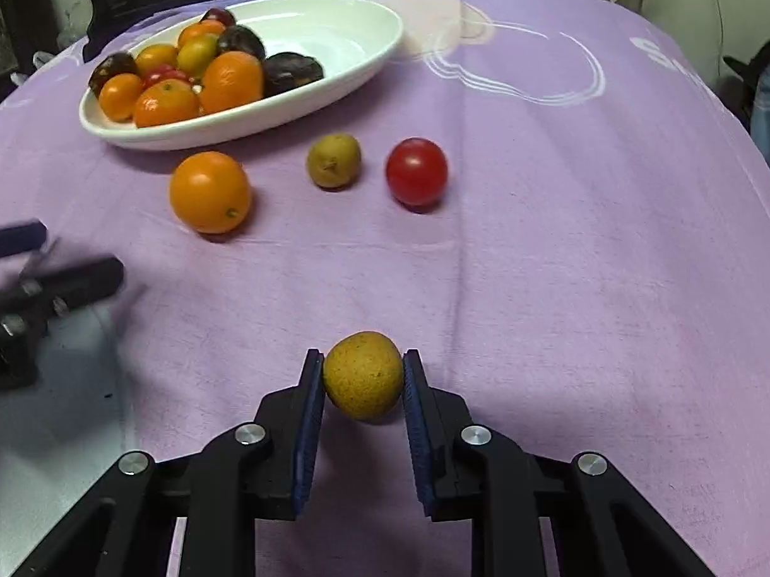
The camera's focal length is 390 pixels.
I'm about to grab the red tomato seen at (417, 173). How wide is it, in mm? ~28 mm
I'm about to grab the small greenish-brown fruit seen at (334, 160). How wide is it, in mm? ~26 mm
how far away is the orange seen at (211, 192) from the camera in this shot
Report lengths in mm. ~155 mm
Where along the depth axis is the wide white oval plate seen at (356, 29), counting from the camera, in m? ~0.283 m
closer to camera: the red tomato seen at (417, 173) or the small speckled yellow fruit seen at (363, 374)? The small speckled yellow fruit
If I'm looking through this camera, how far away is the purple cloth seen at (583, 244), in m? ~0.153 m
